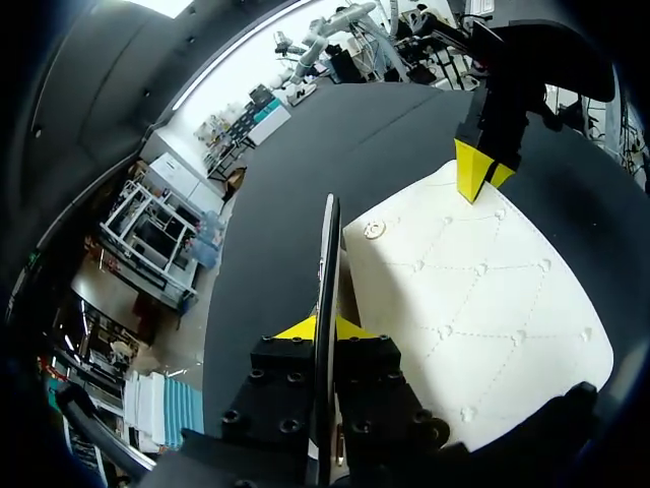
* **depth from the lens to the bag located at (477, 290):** 9.8 cm
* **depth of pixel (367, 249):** 15.8 cm
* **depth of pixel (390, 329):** 12.1 cm
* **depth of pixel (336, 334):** 8.9 cm
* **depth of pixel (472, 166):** 11.1 cm
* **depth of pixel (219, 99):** 395.3 cm
